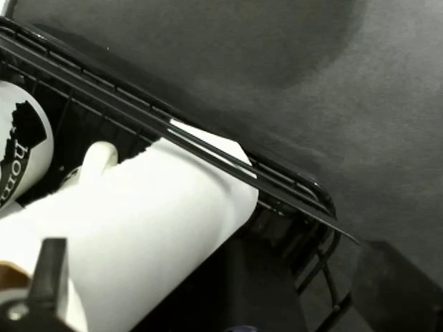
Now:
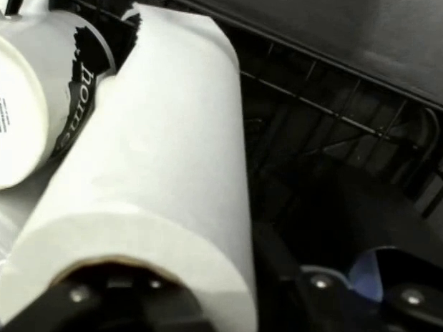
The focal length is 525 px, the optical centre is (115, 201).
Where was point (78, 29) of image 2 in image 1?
[17, 105]
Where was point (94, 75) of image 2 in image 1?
[28, 149]
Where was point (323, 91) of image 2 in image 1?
hidden
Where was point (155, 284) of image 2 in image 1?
moved
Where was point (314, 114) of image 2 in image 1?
hidden
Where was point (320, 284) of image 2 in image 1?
on the gripper
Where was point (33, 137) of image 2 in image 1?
out of view
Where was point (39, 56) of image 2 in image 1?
out of view
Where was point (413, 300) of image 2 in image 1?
on the gripper
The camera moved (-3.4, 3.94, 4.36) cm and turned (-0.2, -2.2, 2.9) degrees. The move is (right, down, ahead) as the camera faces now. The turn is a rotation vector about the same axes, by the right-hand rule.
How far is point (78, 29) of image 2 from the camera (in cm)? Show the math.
In image 1: (17, 105)
Lens distortion: small
Without the rotation = (17, 105) rotated by (0.2, 2.2, -2.9) degrees = (33, 108)
Shift in y = 108 - 29 = 79 px
Pixels from centre = 108 - 201 = -93 px
Depth = (focal length * move down - pixels from centre * move ahead) / shift = (525 * 3.94 - (-93) * 4.36) / 79 = (2068.5 - (-405.48)) / 79 = 2473.98 / 79 = 31.3 cm
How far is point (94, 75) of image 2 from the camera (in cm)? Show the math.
In image 1: (28, 149)
Lens distortion: small
Without the rotation = (28, 149) rotated by (0.2, 2.2, -2.9) degrees = (46, 151)
Shift in y = 151 - 75 = 76 px
Pixels from centre = 151 - 201 = -50 px
Depth = (focal length * move down - pixels from centre * move ahead) / shift = (525 * 3.94 - (-50) * 4.36) / 76 = (2068.5 - (-218)) / 76 = 2286.5 / 76 = 30.1 cm
